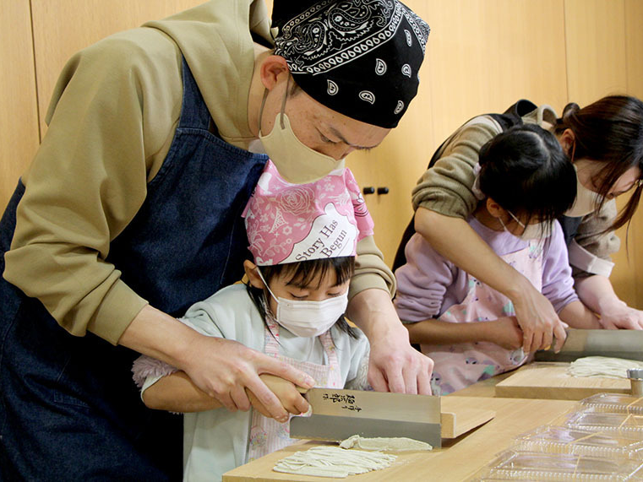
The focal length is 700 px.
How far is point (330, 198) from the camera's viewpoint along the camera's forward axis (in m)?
1.33

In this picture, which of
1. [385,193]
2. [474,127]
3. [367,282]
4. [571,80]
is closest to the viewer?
[367,282]

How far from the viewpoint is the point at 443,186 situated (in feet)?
6.23

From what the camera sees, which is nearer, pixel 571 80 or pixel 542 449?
pixel 542 449

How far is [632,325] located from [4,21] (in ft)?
6.34

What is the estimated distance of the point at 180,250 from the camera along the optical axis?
120 centimetres

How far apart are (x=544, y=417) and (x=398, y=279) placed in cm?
75

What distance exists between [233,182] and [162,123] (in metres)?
0.21

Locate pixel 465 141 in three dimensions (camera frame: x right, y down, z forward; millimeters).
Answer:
(400, -278, 1955)

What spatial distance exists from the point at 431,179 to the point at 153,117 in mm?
1026

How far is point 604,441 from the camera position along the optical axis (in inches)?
42.5

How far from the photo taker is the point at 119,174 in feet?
3.49

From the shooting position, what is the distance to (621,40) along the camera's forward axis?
16.7ft

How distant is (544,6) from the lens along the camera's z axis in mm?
4113

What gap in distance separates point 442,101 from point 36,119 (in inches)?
81.6

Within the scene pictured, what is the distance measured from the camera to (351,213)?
54.1 inches

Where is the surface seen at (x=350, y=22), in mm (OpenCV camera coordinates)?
(44, -332, 1067)

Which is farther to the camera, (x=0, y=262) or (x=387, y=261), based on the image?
(x=387, y=261)

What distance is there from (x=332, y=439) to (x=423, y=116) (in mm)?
2159

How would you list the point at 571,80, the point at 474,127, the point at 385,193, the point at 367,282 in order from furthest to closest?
the point at 571,80 > the point at 385,193 > the point at 474,127 > the point at 367,282

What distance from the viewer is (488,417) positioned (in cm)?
132

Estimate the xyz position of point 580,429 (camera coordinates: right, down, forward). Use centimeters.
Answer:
(43, 31, 117)

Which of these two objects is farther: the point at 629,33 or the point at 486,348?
the point at 629,33
